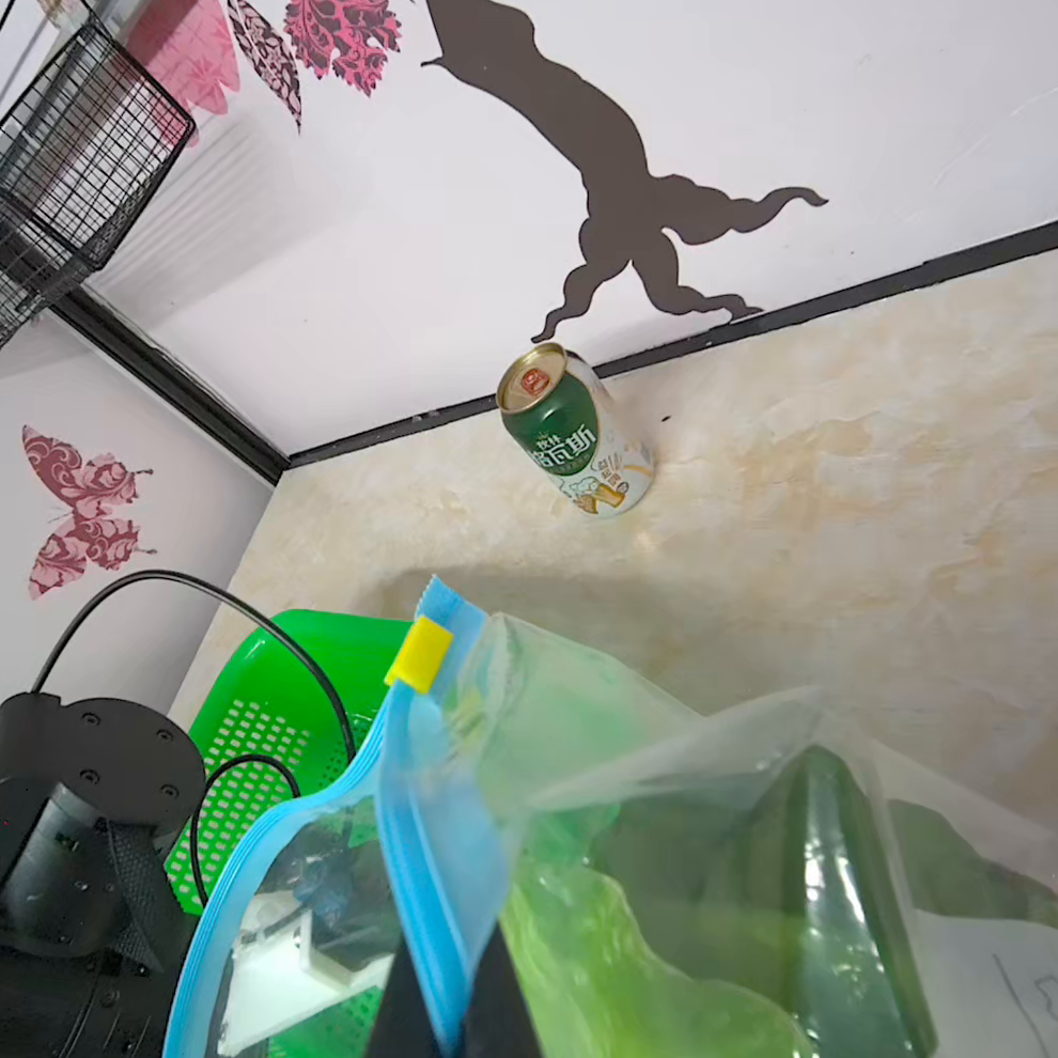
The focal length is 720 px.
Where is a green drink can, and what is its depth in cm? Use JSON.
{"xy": [560, 417], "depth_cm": 44.7}
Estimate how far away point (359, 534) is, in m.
0.730
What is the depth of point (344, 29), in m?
0.497
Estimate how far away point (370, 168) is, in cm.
58.1
